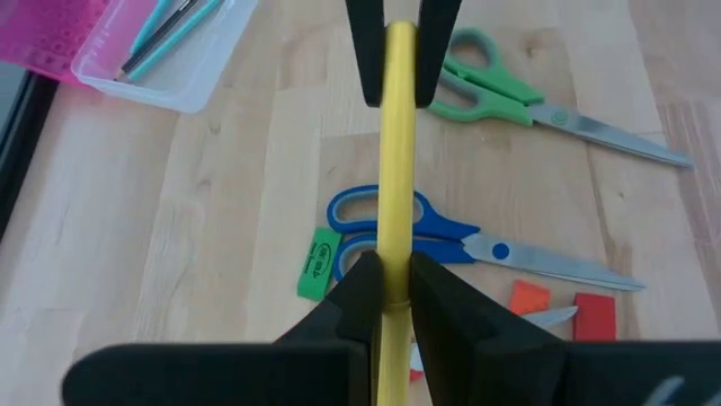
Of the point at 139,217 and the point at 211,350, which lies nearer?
the point at 211,350

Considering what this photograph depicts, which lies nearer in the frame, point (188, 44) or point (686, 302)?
point (686, 302)

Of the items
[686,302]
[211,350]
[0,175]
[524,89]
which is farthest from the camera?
[0,175]

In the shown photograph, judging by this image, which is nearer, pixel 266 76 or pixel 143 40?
pixel 266 76

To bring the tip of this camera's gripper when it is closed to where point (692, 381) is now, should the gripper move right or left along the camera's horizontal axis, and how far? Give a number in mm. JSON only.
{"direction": "right", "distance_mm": 23}

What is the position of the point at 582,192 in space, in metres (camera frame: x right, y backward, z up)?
(0.141, -0.233, 0.009)

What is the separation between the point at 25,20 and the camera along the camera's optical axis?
363mm

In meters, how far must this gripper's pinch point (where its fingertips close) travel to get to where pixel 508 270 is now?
0.145

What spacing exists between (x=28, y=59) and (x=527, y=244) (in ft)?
1.555

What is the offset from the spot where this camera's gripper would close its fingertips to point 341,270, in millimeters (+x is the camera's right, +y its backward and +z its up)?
(-24, -131, -23)

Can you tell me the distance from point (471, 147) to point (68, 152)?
1.213 ft

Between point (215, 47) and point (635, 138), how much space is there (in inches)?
13.23

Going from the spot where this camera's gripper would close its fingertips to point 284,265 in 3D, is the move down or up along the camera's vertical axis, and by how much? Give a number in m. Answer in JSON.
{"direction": "down", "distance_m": 0.023}

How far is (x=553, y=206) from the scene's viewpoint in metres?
0.234

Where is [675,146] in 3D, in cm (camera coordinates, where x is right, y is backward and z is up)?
(19.9, -23.0, 3.8)

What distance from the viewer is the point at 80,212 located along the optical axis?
31.8 cm

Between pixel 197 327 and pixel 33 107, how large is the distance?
0.297 meters

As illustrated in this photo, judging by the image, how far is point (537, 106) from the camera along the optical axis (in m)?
0.251

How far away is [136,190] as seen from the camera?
1.026 feet

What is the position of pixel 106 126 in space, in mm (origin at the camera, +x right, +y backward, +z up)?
(-246, -345, 76)

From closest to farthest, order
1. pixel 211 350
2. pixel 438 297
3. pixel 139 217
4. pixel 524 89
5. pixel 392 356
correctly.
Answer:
pixel 211 350 < pixel 438 297 < pixel 392 356 < pixel 524 89 < pixel 139 217

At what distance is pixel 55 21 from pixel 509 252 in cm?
48.6

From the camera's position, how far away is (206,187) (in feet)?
0.977

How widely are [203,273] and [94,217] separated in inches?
5.00

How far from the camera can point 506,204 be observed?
0.791 ft

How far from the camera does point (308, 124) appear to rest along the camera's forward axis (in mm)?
296

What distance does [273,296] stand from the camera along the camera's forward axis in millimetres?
255
